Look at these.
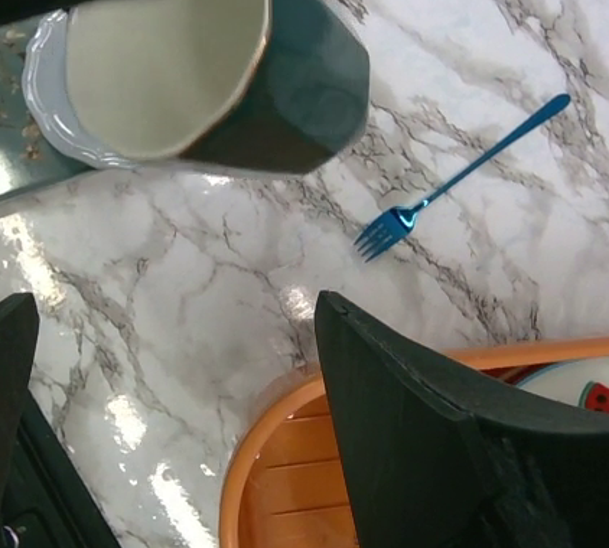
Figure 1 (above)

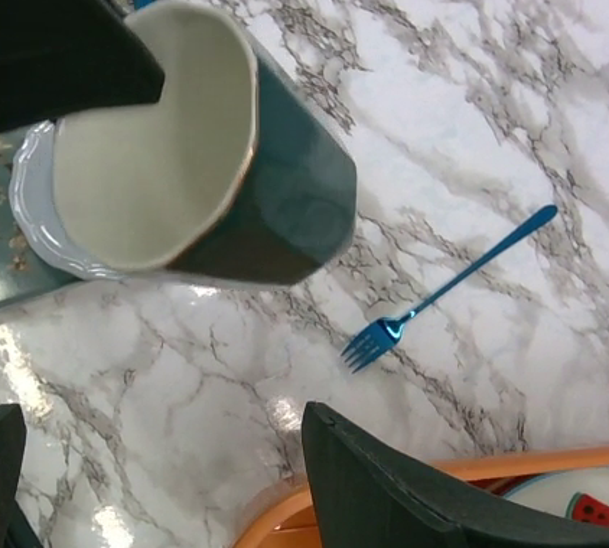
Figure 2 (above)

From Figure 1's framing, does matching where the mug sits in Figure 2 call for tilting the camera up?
Yes
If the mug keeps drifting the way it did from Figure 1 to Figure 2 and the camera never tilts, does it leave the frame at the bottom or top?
Bottom
